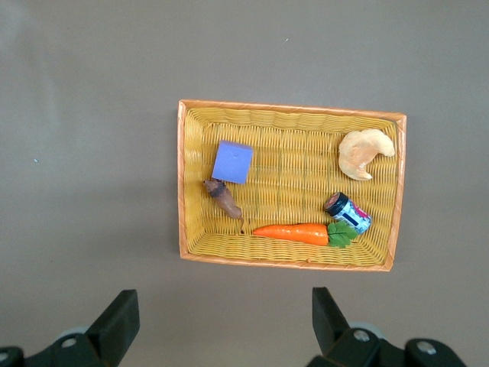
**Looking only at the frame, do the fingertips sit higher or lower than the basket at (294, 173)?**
lower

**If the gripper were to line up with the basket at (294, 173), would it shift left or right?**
right

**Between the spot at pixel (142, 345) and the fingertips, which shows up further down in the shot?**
the spot at pixel (142, 345)

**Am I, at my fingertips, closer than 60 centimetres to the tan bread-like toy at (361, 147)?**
yes

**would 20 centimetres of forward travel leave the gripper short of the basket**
yes

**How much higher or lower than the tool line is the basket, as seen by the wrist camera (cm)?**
up by 3.3 centimetres

